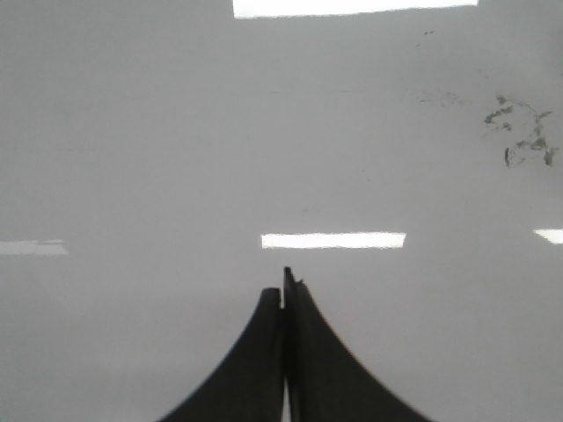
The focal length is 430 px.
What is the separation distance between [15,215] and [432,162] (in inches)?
13.25

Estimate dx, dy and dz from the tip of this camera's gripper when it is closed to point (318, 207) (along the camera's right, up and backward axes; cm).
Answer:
(2.8, 2.6, -22.3)

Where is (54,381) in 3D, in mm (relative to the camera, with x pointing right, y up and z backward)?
(-170, -137, -330)

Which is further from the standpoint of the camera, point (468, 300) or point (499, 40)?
point (499, 40)

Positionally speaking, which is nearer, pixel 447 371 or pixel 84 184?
pixel 447 371

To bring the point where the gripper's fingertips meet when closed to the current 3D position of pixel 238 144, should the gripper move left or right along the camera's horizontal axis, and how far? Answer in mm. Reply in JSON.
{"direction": "left", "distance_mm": 35}

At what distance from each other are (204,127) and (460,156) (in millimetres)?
205

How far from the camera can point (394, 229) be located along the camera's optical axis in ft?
1.094

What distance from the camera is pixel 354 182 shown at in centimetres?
34.1

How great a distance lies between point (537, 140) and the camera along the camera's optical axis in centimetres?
33.8

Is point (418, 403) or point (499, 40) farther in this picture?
point (499, 40)

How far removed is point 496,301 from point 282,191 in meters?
0.178

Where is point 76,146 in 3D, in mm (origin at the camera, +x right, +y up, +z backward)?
(-166, 45, -359)

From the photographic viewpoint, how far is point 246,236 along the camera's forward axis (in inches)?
13.34

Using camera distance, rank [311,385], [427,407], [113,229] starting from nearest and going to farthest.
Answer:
[311,385] → [427,407] → [113,229]

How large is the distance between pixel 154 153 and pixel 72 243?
0.095 m

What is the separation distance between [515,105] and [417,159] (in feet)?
0.290

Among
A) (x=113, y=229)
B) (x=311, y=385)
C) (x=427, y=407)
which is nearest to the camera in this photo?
(x=311, y=385)

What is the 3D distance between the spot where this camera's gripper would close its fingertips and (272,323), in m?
0.026

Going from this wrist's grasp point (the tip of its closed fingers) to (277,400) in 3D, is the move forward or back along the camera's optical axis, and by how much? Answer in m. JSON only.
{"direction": "back", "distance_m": 0.051}

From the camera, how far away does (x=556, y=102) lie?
0.343 meters

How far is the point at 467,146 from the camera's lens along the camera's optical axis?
34.0cm

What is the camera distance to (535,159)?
1.102 ft

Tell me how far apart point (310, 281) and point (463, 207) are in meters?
0.130

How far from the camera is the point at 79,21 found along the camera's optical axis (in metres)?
0.376

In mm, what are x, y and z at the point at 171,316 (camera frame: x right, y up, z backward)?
(-82, -89, -333)

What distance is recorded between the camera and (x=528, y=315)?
0.318 meters
